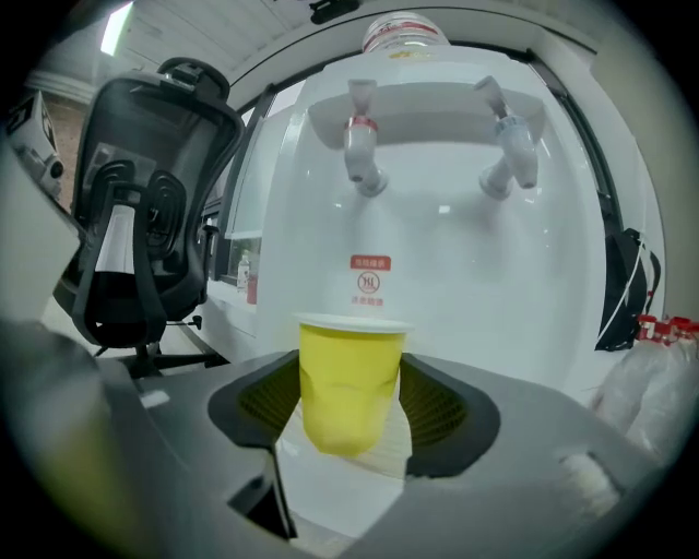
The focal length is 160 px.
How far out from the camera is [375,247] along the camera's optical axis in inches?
5.29

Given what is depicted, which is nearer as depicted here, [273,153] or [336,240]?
[336,240]

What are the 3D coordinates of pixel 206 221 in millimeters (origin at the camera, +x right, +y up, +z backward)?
(-1531, 580, -1375)

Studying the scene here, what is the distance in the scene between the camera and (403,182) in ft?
0.421

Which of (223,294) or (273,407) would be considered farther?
(223,294)

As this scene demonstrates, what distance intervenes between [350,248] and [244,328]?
2.126 ft

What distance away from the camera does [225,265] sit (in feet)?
3.736

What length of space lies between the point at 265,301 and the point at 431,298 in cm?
13.3

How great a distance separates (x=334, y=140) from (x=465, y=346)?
0.741ft

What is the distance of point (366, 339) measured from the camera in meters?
0.096

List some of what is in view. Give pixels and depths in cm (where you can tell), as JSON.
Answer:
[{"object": "yellow cup", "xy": [347, 376], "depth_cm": 9.3}, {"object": "blue tap", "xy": [509, 154]}, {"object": "water dispenser", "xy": [437, 273]}, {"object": "red tap", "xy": [362, 152], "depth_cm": 9.2}]

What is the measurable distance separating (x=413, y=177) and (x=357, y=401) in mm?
178

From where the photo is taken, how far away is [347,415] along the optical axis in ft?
0.312

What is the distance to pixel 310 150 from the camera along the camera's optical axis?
0.137 m

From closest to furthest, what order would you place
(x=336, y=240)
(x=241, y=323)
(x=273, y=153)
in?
(x=336, y=240)
(x=241, y=323)
(x=273, y=153)

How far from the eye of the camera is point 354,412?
0.311ft

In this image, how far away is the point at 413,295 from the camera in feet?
0.404

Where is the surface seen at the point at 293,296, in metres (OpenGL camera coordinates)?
(-0.048, -0.017, -0.132)
